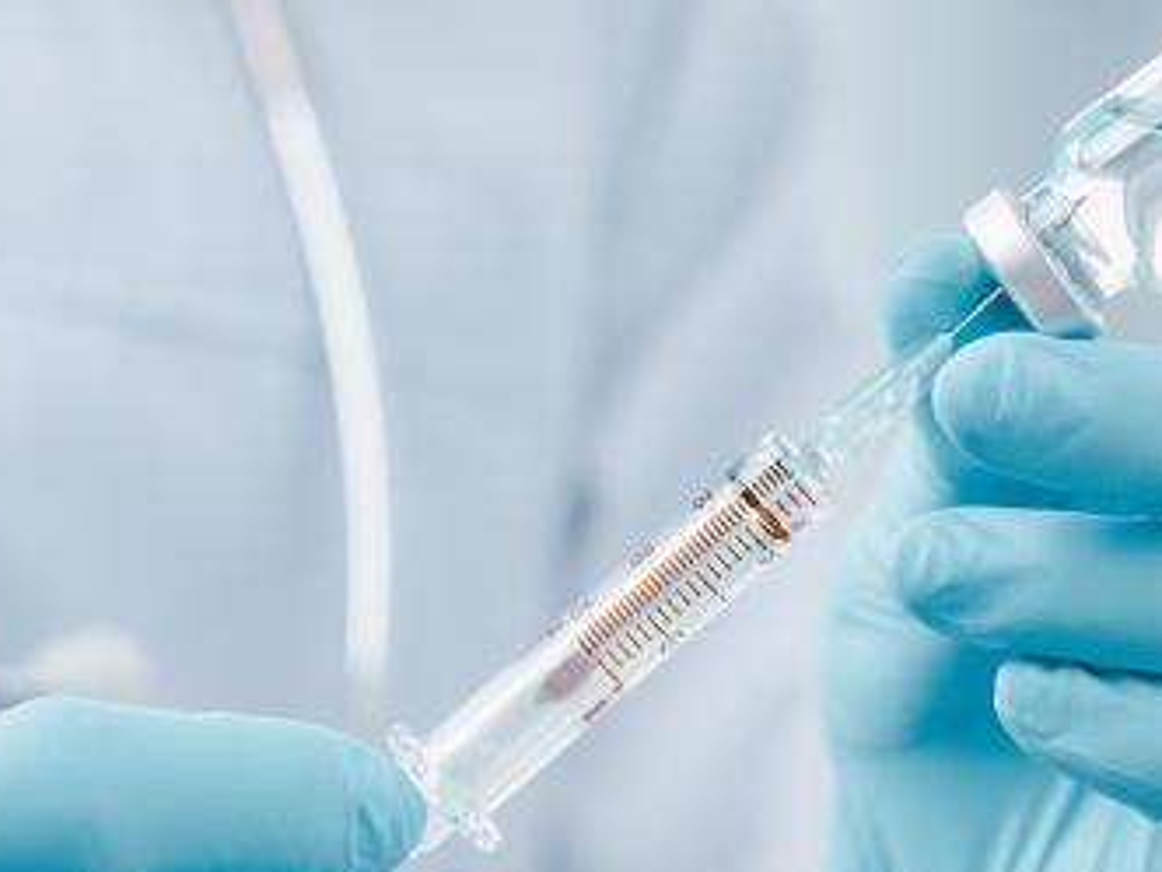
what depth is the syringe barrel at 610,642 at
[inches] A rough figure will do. 19 in.
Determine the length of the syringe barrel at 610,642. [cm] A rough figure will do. Estimated 7 cm.
